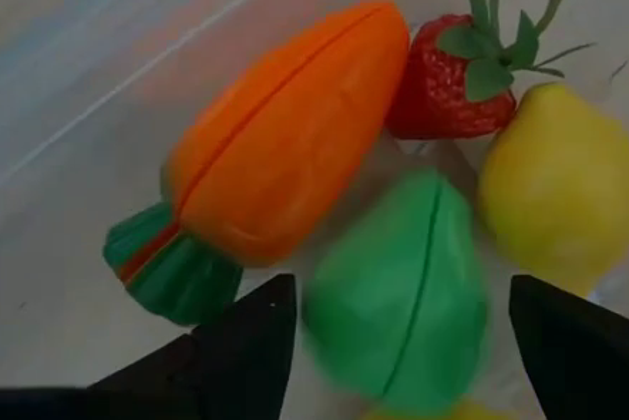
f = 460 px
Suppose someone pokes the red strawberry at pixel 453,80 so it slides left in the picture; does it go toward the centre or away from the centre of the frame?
toward the centre

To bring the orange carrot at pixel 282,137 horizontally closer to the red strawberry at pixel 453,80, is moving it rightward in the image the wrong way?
no

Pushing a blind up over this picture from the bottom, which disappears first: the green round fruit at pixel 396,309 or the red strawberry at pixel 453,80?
the green round fruit

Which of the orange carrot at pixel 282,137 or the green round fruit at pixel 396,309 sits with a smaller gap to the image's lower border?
the green round fruit

